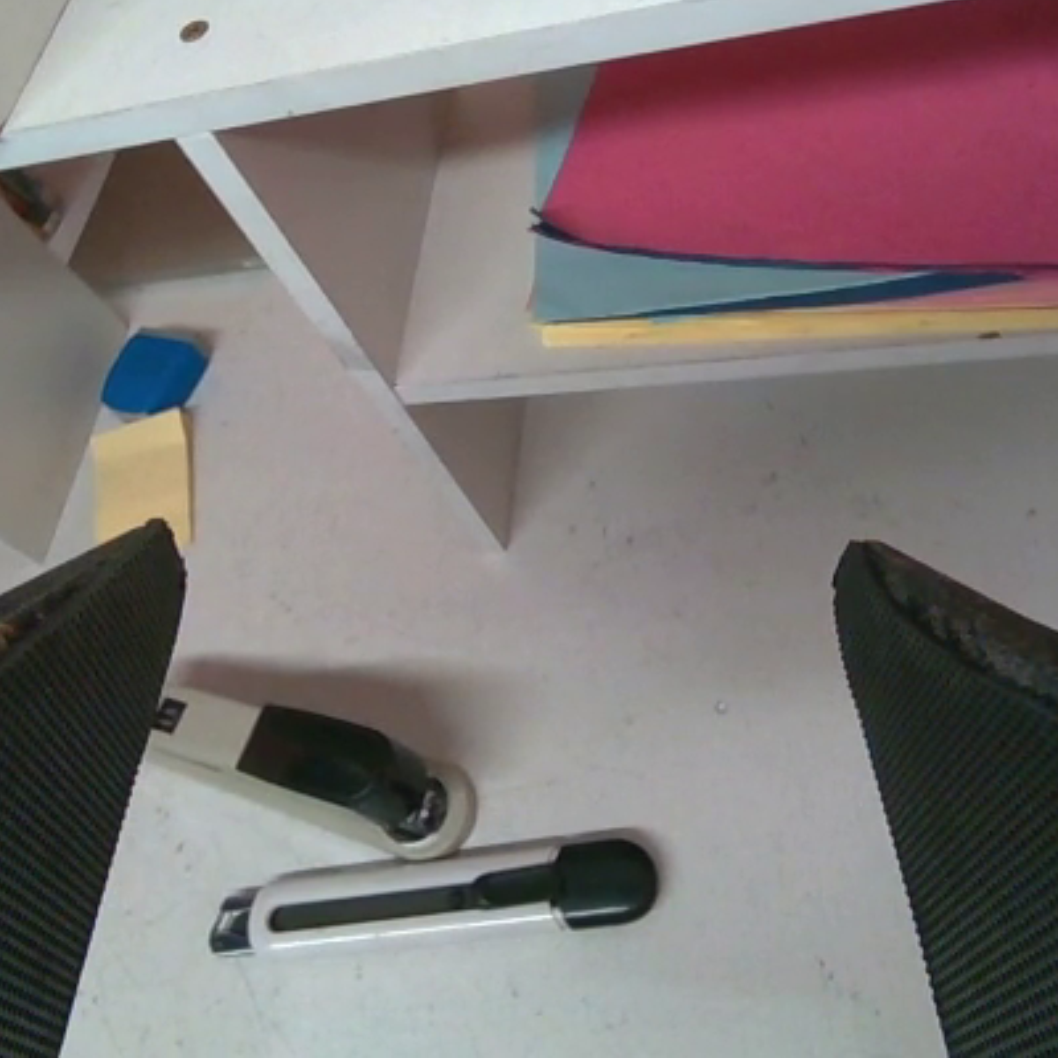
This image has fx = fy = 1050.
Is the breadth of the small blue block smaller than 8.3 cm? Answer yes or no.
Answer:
yes
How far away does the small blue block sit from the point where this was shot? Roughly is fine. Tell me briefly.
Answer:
54 cm, roughly.
